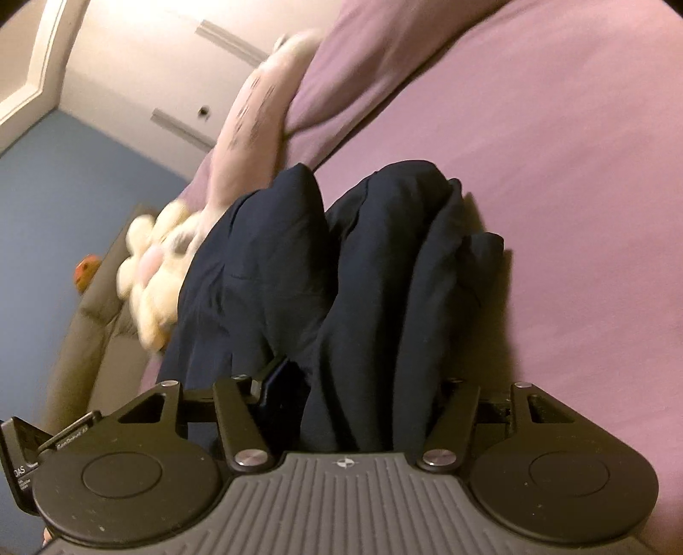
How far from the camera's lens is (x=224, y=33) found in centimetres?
143.9

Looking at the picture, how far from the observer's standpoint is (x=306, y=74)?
528mm

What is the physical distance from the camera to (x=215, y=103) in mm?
1862

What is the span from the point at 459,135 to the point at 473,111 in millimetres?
35

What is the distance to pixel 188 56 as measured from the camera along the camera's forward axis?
1.541 meters

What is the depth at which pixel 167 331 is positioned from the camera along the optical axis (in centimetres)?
86.3

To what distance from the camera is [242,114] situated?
56.2 cm

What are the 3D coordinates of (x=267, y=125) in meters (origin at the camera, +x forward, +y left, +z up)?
(0.574, 0.158, 0.332)

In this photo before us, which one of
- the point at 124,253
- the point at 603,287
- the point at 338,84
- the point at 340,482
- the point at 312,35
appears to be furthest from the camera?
the point at 124,253

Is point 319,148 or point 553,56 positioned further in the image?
point 319,148

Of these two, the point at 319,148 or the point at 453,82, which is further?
the point at 319,148

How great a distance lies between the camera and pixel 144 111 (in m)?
1.844

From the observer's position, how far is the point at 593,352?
0.402ft

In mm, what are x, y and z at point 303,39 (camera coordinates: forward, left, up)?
(542, 93, 554)

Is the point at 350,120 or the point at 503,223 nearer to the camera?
the point at 503,223

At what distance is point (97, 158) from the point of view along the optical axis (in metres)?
1.899

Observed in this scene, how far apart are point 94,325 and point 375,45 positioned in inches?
66.78

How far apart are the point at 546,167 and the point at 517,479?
0.711 feet

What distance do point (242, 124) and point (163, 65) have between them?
1.923 metres

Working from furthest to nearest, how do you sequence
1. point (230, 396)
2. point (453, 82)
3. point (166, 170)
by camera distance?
point (166, 170) → point (453, 82) → point (230, 396)

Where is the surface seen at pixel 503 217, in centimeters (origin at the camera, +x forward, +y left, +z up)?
(20.5, -11.3, 5.2)

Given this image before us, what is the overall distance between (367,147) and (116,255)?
1.595 metres

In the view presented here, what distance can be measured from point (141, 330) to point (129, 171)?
2.006 metres
